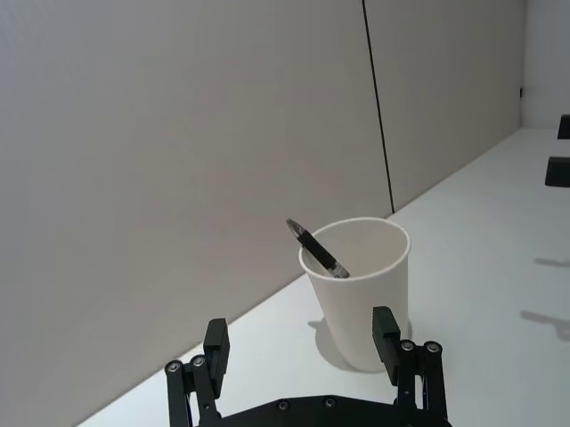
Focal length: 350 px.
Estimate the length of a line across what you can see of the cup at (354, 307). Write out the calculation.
Physical size ≈ 13.2 cm
Opposite edges: (354, 218), (354, 367)
Apparent size = 367 - 218 = 149 px
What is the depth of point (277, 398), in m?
0.31
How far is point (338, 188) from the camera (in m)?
0.47
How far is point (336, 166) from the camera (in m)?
0.46
